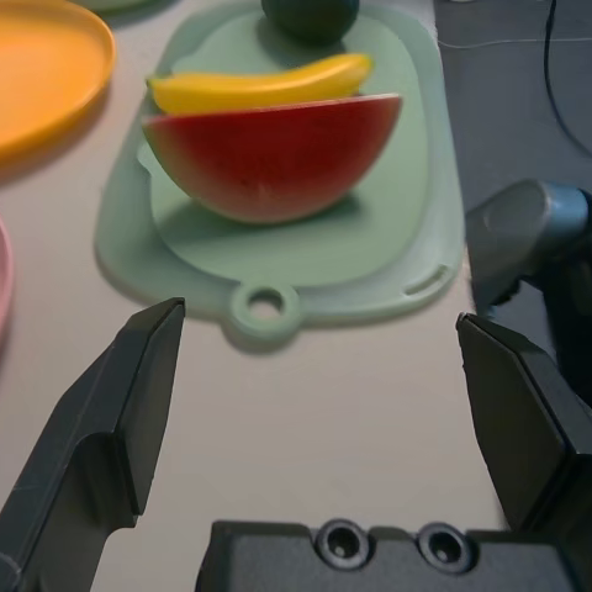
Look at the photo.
If a hand at the photo's centre retreats from the banana, does it go right or left?
A) left
B) right
-> B
If this photo were flipped vertically, which side would the banana be on, left or right?
A) left
B) right
-> A
